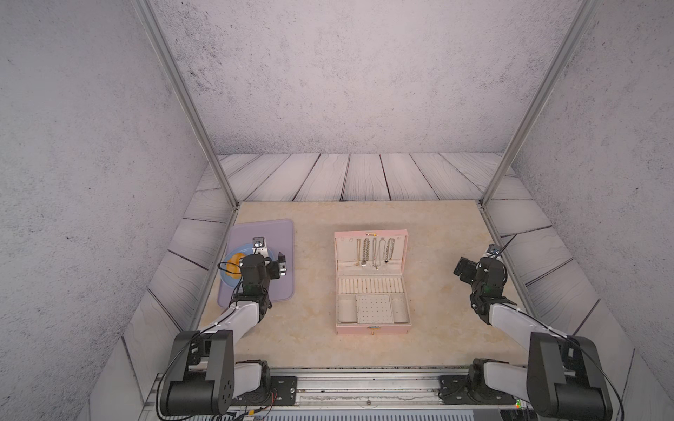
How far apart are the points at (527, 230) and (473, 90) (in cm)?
54.7
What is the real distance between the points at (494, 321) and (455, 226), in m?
0.581
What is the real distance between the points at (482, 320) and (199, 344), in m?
0.637
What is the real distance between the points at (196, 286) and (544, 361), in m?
1.026
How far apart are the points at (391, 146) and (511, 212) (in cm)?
56.3
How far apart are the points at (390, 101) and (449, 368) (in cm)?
88.8
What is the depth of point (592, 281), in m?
0.733
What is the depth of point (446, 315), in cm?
88.7
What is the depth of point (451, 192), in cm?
123.9
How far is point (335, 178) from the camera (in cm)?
116.5
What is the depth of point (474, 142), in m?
1.042
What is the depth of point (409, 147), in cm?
105.5
